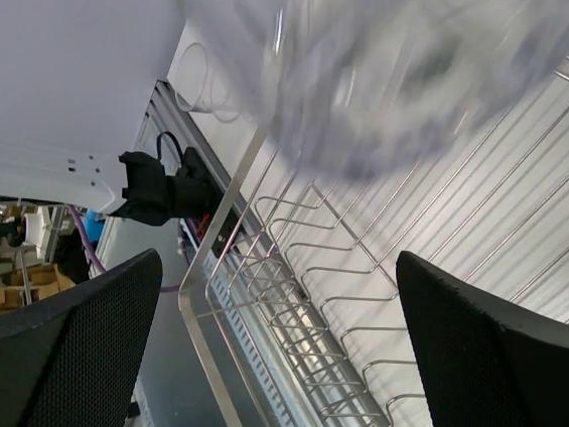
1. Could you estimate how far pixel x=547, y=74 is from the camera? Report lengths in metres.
0.272 m
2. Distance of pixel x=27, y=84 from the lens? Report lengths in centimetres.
66.1 cm
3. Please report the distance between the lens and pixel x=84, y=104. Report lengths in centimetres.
73.1 cm
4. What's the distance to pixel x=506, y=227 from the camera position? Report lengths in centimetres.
29.0 cm
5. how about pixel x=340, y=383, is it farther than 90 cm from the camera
no
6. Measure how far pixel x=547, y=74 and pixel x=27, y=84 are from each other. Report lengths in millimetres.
742 mm
